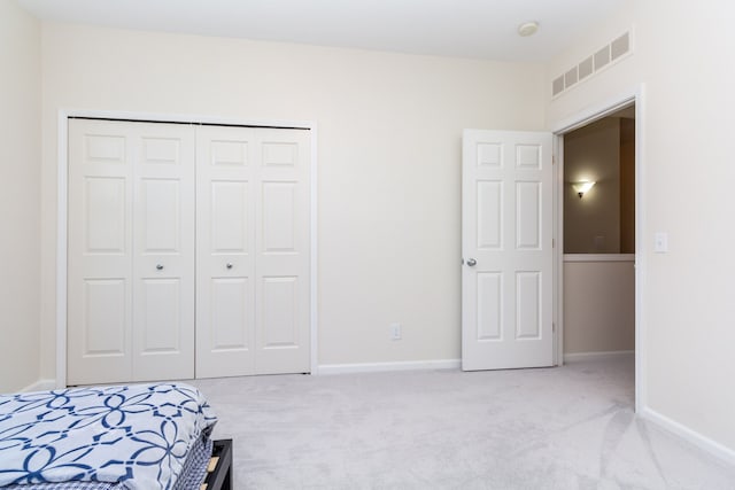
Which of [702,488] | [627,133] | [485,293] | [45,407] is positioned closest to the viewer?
[45,407]

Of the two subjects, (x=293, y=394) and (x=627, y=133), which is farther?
(x=627, y=133)

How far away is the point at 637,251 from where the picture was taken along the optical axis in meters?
2.48

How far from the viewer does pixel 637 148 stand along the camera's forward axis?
2482 mm

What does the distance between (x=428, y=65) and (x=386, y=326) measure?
225 cm

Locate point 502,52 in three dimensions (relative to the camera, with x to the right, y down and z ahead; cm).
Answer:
(113, -162, 338)

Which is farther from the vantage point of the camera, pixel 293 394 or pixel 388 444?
pixel 293 394

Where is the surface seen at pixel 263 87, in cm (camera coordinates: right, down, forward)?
(-83, -126, 322)

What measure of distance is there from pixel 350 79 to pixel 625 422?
10.1 feet

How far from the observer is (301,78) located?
327cm

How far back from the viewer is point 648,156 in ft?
7.93

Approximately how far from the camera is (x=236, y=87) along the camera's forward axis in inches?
125

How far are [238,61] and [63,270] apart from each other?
205cm

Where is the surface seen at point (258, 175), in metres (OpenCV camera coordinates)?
(-0.87, -0.56, 3.23)

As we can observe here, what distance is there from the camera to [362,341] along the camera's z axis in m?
3.34

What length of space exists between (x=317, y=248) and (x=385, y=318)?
2.68ft

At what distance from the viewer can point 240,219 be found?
3.21 metres

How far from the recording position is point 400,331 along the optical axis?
133 inches

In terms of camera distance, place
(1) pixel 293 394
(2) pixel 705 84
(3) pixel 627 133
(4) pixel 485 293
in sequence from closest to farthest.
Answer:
(2) pixel 705 84 < (1) pixel 293 394 < (4) pixel 485 293 < (3) pixel 627 133

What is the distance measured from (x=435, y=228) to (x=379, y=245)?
510 mm

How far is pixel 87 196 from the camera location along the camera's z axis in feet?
9.88

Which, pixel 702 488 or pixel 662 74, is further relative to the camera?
pixel 662 74

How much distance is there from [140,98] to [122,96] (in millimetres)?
128
